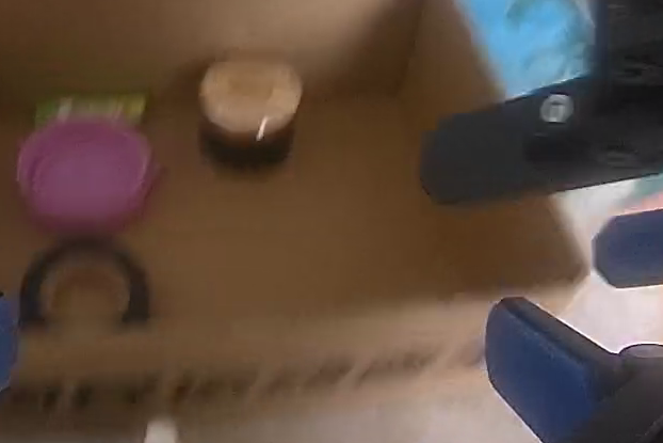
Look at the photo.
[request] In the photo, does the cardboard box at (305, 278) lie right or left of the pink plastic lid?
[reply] right
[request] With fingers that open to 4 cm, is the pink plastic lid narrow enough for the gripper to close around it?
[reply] No
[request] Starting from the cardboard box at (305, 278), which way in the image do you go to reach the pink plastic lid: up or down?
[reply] up
